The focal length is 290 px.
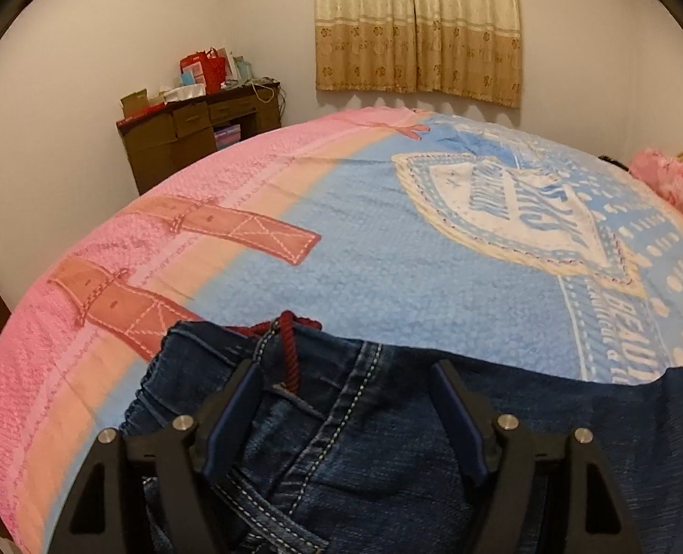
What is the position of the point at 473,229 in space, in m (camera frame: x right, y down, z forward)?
(0.131, -0.048, 0.261)

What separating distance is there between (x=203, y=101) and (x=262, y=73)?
0.941 meters

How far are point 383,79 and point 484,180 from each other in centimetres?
185.5

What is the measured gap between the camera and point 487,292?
0.191 meters

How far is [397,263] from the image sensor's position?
0.219 meters

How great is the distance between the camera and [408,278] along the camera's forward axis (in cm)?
20.5

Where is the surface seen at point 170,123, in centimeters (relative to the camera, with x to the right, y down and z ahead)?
(-93.1, -85.3, 118.7)

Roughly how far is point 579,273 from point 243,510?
30.9 cm

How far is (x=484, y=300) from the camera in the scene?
0.185 m

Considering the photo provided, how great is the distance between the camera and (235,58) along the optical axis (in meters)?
1.735

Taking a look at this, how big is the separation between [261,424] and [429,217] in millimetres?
244

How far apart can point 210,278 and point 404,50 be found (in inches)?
83.36

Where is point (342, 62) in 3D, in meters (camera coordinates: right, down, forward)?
(0.006, -1.599, 1.686)

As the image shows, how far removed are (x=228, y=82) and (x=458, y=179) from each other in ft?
7.347

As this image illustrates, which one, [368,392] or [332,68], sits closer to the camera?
[368,392]

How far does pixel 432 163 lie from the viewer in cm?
38.5

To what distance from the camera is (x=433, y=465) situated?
8.2 centimetres

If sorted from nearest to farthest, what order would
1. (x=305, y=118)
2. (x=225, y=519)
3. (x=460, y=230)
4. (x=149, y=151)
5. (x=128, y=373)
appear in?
(x=225, y=519), (x=128, y=373), (x=460, y=230), (x=149, y=151), (x=305, y=118)

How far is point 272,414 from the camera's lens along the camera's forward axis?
0.096 metres

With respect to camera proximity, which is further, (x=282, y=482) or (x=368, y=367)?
(x=368, y=367)

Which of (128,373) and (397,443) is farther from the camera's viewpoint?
(128,373)

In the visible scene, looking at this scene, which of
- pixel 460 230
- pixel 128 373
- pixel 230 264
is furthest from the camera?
pixel 460 230

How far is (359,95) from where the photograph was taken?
6.183 feet
